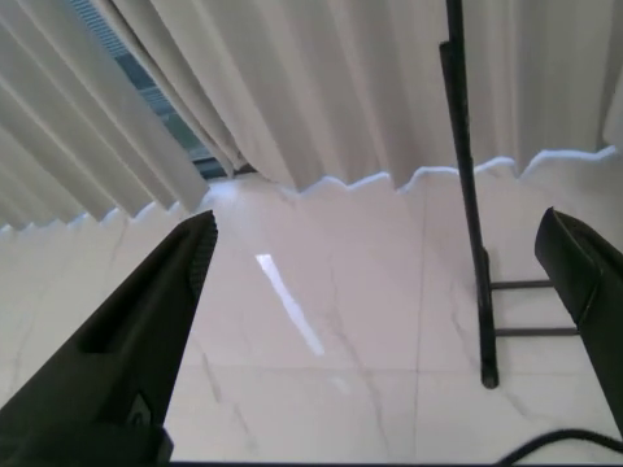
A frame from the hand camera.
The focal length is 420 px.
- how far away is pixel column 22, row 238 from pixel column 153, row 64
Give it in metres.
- 1.326 m.
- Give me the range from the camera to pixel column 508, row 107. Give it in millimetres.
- 1280 mm.
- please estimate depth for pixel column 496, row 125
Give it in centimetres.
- 135.9 cm.
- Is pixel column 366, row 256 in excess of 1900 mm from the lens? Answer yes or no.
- No.
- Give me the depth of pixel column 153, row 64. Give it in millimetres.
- 1467 mm.
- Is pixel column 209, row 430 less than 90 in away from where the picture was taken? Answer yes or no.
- Yes.
